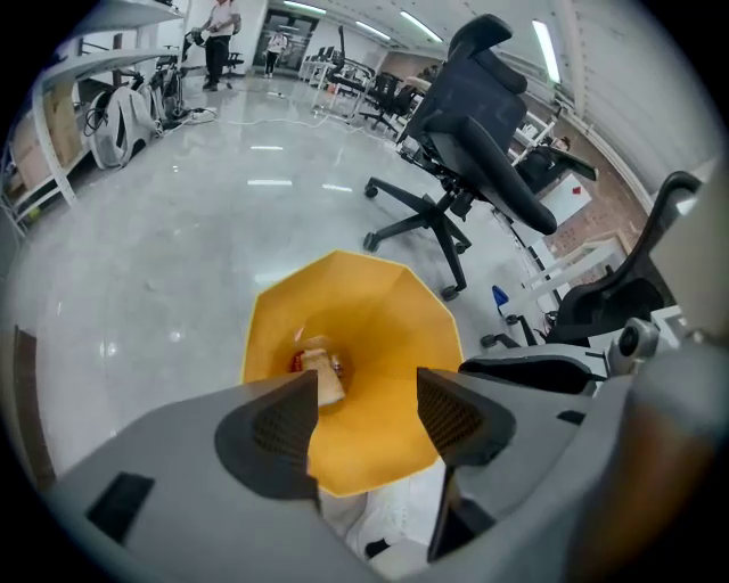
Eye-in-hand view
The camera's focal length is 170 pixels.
Q: Find out if the spot at (412, 364) is farther than 20 in from the camera
A: No.
Q: Find out if the spot at (498, 256) is farther than 30 in from the camera
A: Yes.
Q: Find out if the spot at (205, 305) is farther than 28 in from the camera
A: No.
Q: Find out if the spot at (365, 141) is farther than 80 in from the camera
A: No.
Q: Find out if the spot at (340, 185) is farther than 50 in from the camera
A: No.
Q: Find out if the spot at (308, 277) is farther than 17 in from the camera
A: No.
Q: What's the length of the vector from the spot at (308, 277) to the spot at (412, 364) (inches)?
A: 7.9
